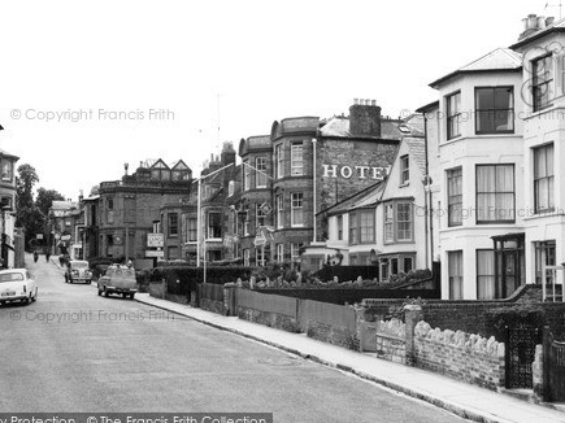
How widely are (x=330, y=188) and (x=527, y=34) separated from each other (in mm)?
24579

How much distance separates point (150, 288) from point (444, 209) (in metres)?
27.1

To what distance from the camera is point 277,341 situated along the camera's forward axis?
26732 millimetres

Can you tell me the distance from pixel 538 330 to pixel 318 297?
20.0m

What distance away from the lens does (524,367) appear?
16.7 metres

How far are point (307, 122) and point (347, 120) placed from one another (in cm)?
369

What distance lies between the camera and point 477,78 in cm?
3505

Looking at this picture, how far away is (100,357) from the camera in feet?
71.9

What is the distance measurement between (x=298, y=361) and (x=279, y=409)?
7966mm

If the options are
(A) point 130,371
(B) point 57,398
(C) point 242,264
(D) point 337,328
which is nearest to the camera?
(B) point 57,398

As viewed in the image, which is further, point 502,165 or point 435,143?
point 435,143

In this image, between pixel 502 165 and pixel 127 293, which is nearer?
pixel 502 165

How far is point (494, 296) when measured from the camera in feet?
114

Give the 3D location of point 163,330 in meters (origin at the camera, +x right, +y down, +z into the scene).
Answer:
(-4.01, 3.99, 30.78)

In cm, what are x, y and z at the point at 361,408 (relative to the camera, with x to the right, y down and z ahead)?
(132, 329, 1522)

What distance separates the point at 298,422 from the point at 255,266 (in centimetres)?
4294

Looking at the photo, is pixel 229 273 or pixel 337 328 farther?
pixel 229 273

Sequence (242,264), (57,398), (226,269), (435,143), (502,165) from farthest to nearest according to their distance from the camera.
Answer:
(242,264) → (226,269) → (435,143) → (502,165) → (57,398)

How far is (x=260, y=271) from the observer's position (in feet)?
166

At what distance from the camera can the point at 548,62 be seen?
102 ft

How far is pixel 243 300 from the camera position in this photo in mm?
36934

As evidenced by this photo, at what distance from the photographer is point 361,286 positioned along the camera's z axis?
40.0m

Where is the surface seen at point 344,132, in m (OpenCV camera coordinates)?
(4.08, -5.14, 59.66)
